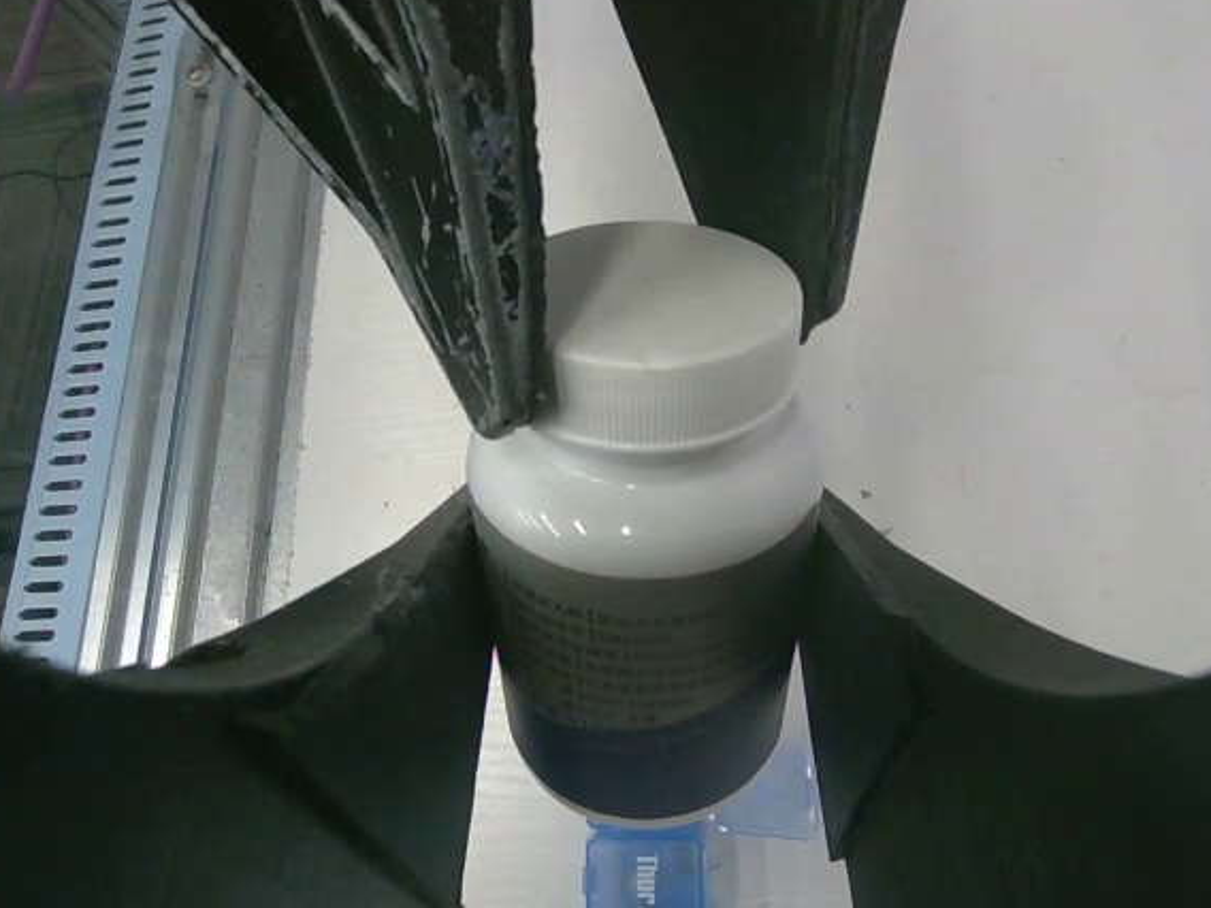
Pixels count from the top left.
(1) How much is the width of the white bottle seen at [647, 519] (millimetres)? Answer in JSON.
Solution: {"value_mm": 44}
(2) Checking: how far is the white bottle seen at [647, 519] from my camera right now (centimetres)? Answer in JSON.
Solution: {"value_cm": 9.8}
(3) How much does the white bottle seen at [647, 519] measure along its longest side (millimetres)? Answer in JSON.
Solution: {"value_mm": 93}
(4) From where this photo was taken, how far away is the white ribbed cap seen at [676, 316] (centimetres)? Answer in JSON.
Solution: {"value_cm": 9.8}
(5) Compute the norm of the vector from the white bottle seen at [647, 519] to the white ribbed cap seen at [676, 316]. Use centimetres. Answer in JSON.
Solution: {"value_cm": 2.4}
